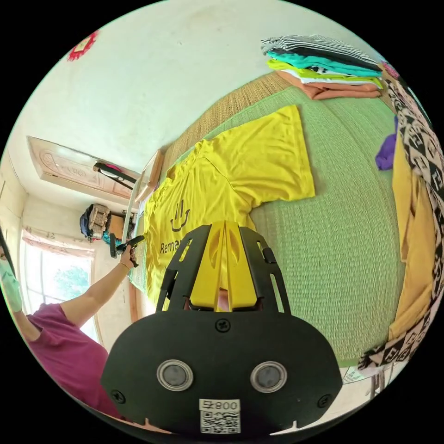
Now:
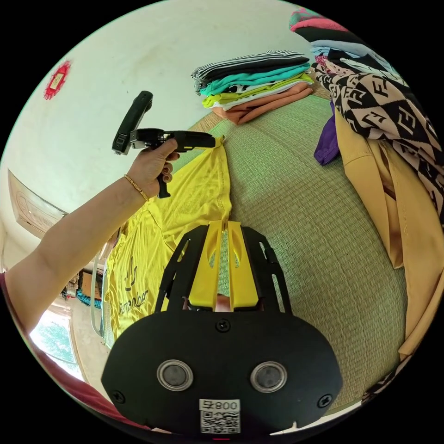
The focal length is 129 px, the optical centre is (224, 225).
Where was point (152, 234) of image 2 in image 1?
[212, 181]
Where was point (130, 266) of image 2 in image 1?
[180, 209]
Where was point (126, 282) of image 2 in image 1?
[174, 223]
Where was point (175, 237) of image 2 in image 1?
[244, 189]
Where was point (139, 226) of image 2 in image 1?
[192, 172]
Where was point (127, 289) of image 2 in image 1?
[175, 230]
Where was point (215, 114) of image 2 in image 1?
[280, 77]
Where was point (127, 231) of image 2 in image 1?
[174, 175]
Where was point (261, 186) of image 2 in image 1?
[333, 165]
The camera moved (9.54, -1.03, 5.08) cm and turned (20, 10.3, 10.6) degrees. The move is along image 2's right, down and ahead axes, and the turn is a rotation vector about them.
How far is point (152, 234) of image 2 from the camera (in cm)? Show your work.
Match in image 1: (212, 181)
Lens distortion: too large to triangulate
Estimated depth ≈ 35.5 cm
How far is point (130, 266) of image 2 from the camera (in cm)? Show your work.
Match in image 1: (180, 209)
Lens distortion: too large to triangulate
Estimated depth ≈ 39.8 cm
